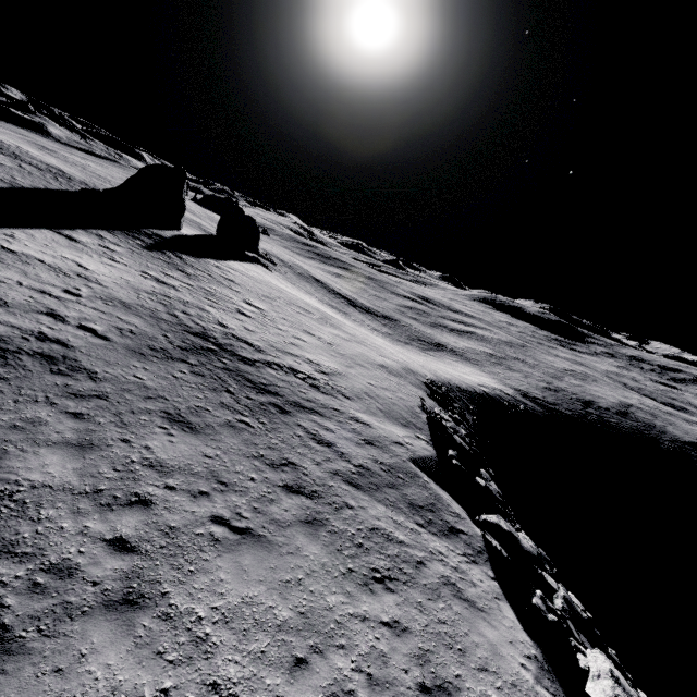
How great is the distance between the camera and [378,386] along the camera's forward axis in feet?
67.9

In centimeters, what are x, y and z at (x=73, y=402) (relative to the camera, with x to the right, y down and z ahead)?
(-746, 146, 945)

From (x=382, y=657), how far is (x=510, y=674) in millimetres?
2962

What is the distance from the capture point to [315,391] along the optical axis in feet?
53.3

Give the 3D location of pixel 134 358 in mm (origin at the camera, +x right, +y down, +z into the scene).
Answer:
(-7661, 370, 12477)

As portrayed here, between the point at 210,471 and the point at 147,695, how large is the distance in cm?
467

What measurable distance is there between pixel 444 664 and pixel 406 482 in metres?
5.72

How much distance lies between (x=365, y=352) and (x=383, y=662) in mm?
21676

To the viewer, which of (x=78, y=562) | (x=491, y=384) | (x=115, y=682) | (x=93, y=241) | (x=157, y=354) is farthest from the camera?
(x=491, y=384)

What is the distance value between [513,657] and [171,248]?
32.7 meters

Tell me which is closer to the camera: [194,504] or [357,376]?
[194,504]

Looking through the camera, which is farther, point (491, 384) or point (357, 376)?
point (491, 384)

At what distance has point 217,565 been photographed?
7039 mm

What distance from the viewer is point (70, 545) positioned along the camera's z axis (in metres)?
6.32

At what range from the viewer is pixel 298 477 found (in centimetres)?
1037

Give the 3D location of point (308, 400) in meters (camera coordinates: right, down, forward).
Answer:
(-1.73, 2.26, 15.20)

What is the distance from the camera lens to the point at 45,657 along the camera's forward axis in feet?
16.1

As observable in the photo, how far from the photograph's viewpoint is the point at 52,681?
4730mm

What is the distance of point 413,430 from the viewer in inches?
696

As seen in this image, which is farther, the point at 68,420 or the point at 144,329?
the point at 144,329

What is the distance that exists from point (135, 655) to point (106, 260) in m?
21.0

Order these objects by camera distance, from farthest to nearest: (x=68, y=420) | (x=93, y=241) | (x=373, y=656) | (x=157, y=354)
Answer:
(x=93, y=241) → (x=157, y=354) → (x=68, y=420) → (x=373, y=656)

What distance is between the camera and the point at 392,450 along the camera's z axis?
46.1 feet
